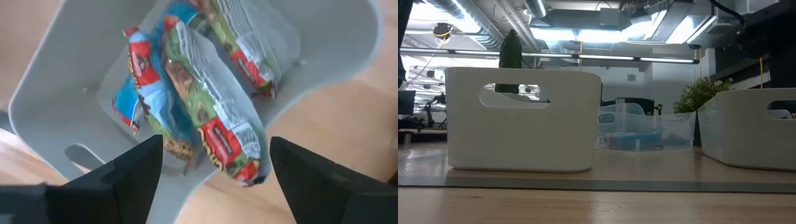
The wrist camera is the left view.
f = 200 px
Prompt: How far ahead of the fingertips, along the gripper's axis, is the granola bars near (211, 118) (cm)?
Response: 1.9 cm.

